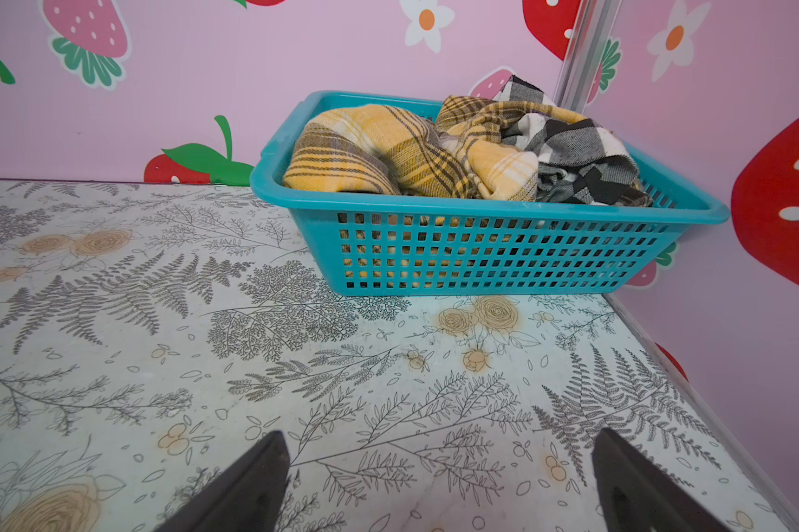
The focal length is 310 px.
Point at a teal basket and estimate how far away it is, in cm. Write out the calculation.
Position in the image: (388, 244)
Endpoints: (250, 184), (687, 228)
Size in the image = √((687 − 250)² + (228 − 184)²) = 439 px
Real size ≈ 31.7 cm
Distance = focal length × real size ÷ size in the image = 310 × 31.7 ÷ 439 = 22.4 cm
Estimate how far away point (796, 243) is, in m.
0.218
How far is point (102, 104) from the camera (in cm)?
36.1
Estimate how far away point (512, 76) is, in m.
0.372
